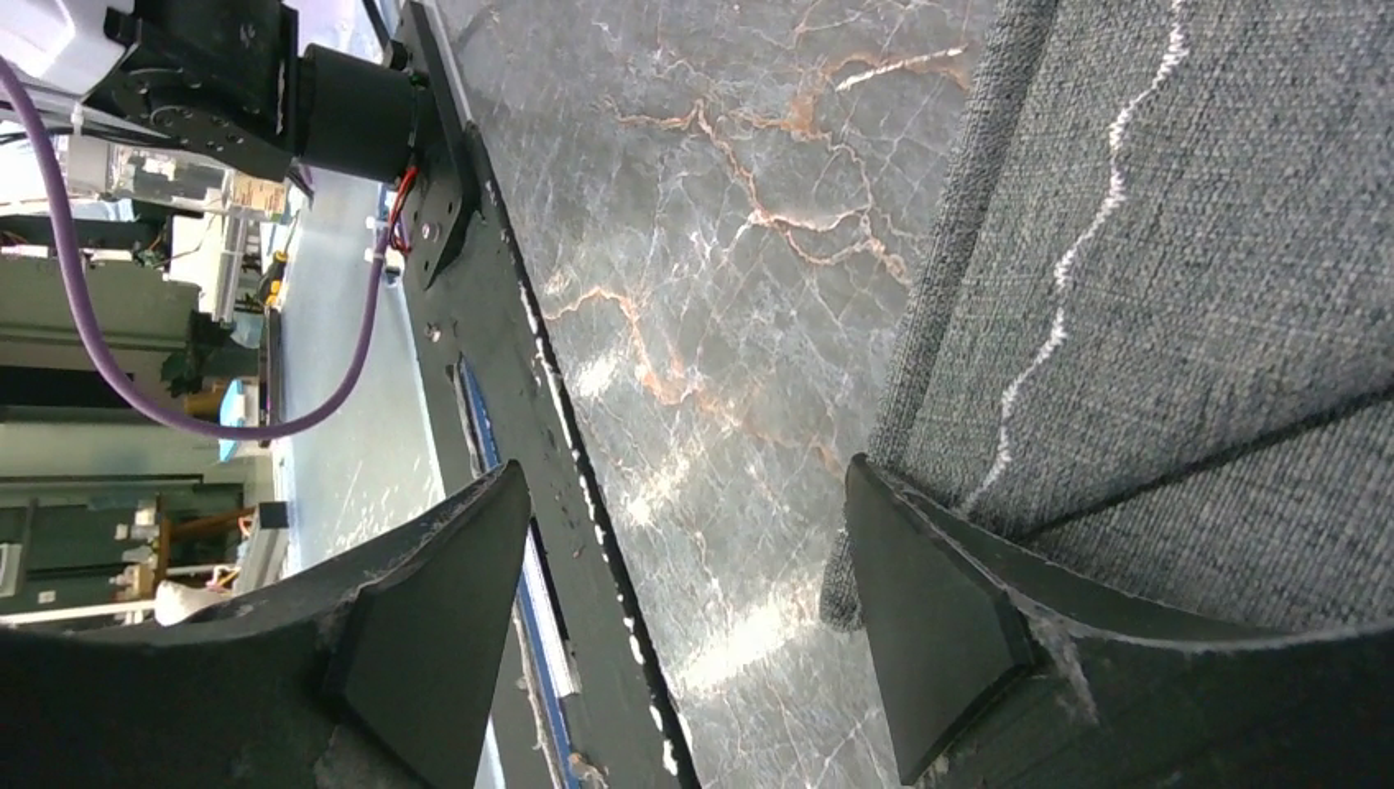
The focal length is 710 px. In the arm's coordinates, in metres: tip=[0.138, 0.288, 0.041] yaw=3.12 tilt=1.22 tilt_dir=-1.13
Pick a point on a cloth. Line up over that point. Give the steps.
Cloth: pixel (1140, 411)
Going straight down, the gripper lands at: (807, 476)
Gap right in the picture ≈ 0.078 m
Gap up in the picture ≈ 0.010 m
Picture right, in the arm's axes = (cos(yaw), sin(yaw)) = (cos(3.12), sin(3.12)) = (-1.000, 0.022)
Picture up, in the arm's axes = (-sin(yaw), cos(yaw)) = (-0.022, -1.000)
Move = gap right × picture right + gap up × picture up = 0.078 × (-1.000, 0.022) + 0.010 × (-0.022, -1.000) = (-0.078, -0.008) m
Goal = tip + move = (0.138, 0.288) + (-0.078, -0.008) = (0.060, 0.280) m
Length of the move = √((-0.078)² + (-0.008)²) = 0.078 m
Lined up to begin with (within 0.02 m)? 0.078 ≥ 0.02, so no
